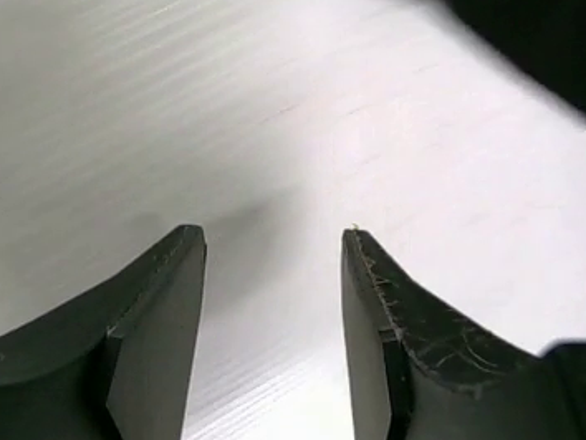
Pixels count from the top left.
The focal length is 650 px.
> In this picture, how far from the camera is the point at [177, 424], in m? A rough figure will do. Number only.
0.13
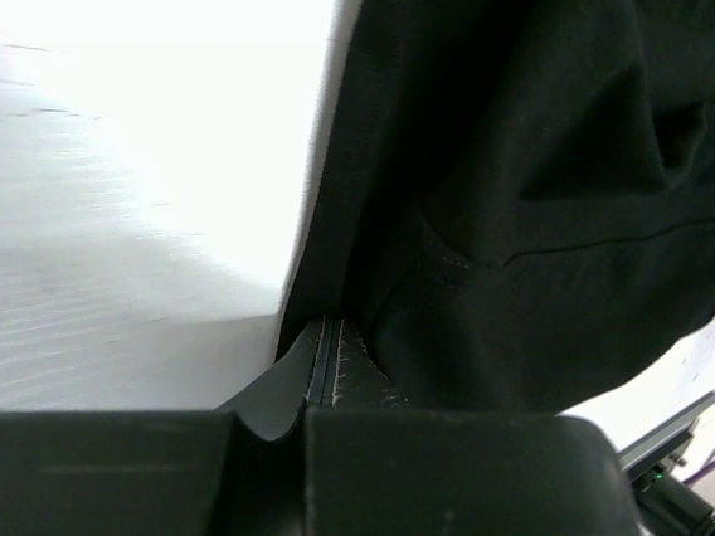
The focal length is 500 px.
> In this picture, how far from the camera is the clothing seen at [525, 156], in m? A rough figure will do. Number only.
0.16
